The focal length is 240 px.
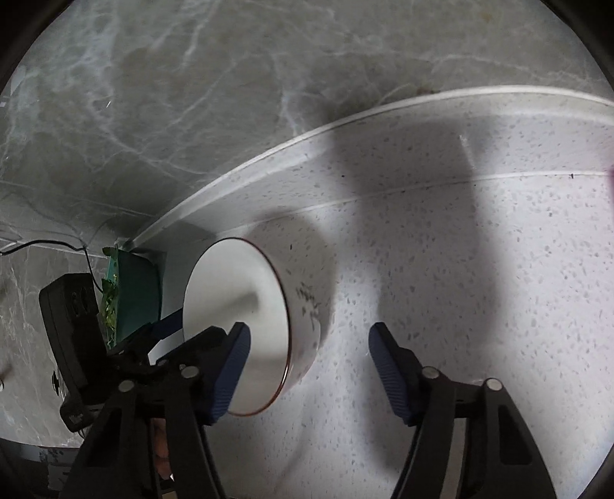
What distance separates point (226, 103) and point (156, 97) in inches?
1.51

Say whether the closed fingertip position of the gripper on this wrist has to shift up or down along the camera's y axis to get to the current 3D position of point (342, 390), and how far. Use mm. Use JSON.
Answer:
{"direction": "down", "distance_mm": 51}

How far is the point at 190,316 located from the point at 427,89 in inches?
8.48

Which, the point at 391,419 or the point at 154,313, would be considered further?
the point at 154,313

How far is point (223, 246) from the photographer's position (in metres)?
0.15

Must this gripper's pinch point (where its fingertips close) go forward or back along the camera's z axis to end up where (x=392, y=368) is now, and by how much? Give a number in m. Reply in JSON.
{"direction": "back", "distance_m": 0.052}

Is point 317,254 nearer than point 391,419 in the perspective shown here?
No

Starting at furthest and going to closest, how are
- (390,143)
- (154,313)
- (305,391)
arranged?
(154,313), (305,391), (390,143)

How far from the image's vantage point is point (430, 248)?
128 millimetres

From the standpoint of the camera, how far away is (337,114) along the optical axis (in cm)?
10.3

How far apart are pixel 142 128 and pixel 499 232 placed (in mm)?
218

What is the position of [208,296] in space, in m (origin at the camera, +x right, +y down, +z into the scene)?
(-0.077, 0.024, 0.172)

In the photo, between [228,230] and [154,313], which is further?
[154,313]

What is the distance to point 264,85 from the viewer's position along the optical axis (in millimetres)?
83

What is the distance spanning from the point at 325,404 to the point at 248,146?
0.610 ft

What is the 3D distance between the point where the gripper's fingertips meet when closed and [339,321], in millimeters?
35

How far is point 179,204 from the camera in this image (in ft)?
0.67

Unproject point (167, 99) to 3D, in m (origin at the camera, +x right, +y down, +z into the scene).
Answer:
(-0.070, -0.083, 0.080)

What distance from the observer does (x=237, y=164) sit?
0.15m

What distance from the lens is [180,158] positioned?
0.436 ft

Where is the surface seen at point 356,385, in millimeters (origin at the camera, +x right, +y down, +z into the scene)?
(33, 81, 142)

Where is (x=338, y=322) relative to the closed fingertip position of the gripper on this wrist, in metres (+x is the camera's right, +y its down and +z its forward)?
(0.020, 0.003, 0.028)

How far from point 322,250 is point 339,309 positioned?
0.04 metres

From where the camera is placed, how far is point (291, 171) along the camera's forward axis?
0.448 ft

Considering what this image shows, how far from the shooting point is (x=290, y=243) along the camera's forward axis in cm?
19.1

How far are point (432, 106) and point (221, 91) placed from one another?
99 millimetres

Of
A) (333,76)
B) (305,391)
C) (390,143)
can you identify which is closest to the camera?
(333,76)
